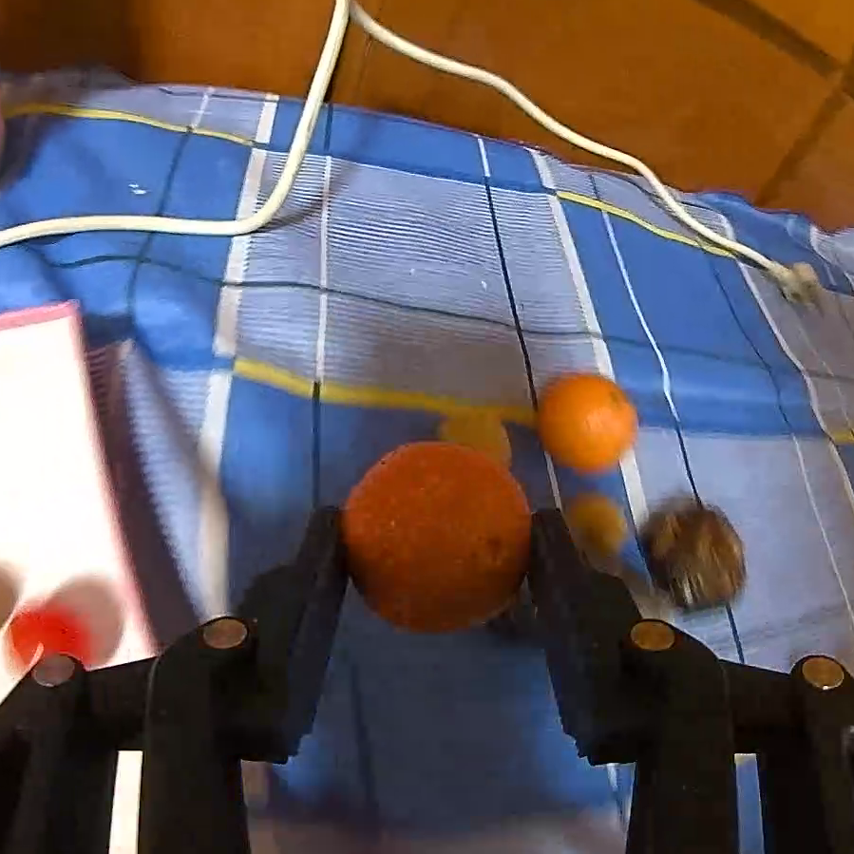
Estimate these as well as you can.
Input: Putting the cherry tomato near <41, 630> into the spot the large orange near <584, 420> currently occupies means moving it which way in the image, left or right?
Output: right
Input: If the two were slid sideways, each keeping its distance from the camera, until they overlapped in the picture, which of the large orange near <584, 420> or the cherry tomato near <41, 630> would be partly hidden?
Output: the large orange
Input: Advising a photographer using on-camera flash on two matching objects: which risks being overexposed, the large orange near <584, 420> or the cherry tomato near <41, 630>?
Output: the cherry tomato
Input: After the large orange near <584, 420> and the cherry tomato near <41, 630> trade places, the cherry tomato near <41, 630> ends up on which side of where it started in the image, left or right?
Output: right
